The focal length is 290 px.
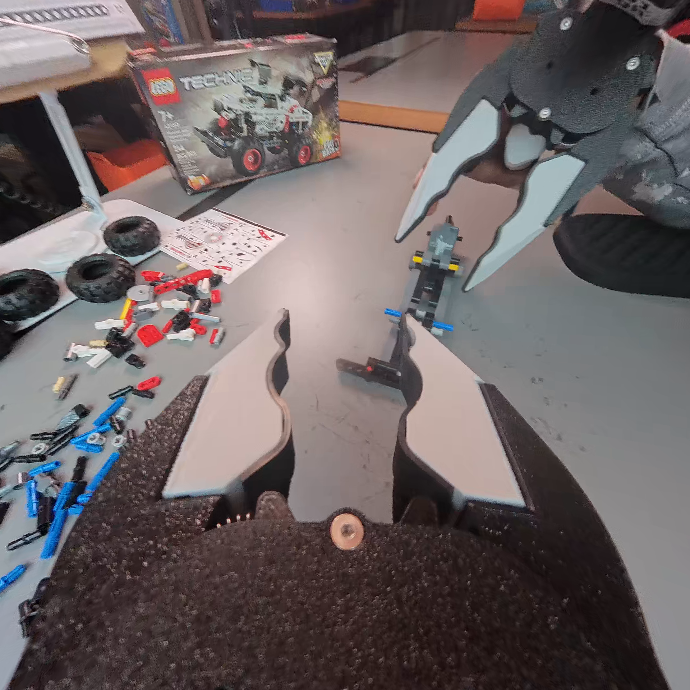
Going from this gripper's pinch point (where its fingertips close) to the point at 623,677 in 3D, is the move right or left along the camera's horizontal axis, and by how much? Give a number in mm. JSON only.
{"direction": "right", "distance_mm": 39}

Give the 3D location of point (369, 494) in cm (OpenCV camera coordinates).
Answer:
(1.5, 9.4, 18.2)

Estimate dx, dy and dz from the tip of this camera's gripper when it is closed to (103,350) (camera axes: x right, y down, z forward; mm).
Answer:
(-206, 19, 94)

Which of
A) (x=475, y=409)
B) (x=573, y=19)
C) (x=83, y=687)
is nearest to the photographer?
(x=83, y=687)

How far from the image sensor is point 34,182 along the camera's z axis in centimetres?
159.8

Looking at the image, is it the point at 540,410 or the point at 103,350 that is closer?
the point at 540,410

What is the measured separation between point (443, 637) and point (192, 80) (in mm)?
514

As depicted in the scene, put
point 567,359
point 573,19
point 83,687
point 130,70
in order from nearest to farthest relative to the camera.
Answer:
point 83,687 → point 573,19 → point 567,359 → point 130,70

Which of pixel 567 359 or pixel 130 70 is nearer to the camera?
pixel 567 359

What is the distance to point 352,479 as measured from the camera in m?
0.19

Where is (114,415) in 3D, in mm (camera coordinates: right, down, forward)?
(-169, 52, 212)

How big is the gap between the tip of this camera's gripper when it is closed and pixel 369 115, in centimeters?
64.1

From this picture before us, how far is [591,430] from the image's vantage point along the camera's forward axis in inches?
8.03

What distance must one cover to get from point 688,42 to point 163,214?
1.43 m

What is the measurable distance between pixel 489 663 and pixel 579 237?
15.72 inches

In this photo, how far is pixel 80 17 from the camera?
261mm

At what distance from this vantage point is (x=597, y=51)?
0.547 feet

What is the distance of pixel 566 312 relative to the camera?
0.28 m

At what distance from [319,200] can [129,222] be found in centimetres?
23.7

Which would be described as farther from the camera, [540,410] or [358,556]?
[540,410]

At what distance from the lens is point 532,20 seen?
1889 millimetres

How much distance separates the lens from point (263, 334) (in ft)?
0.38

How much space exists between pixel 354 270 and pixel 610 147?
0.21 metres

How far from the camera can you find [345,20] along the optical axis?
273.1 centimetres

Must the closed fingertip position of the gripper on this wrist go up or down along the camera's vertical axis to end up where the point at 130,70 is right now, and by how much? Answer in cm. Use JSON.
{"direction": "up", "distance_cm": 30.5}

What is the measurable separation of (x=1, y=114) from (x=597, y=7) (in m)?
2.07

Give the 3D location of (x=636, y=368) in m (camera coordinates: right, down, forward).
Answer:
(0.237, 0.019, 0.235)
